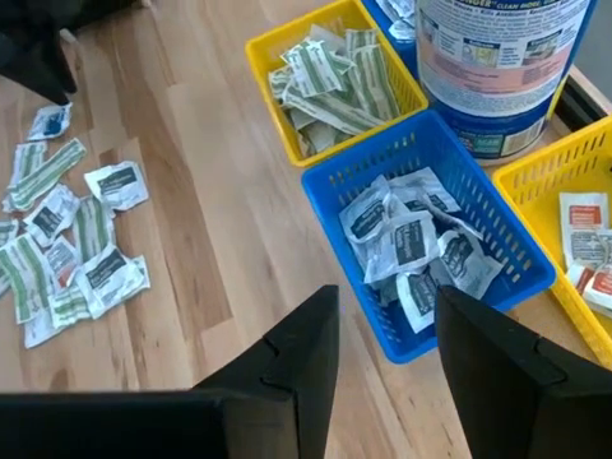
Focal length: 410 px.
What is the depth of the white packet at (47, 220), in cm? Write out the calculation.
Physical size ≈ 5.3 cm
Opposite edges: (32, 236), (73, 195)
Size in pixels = √((73 − 32)² + (236 − 195)²) = 58 px
Distance = focal length × physical size / size in pixels = 410 × 5.3 / 58 = 37.5 cm
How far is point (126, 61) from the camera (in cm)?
48.1
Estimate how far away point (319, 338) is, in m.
0.07
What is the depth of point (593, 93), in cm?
35.3
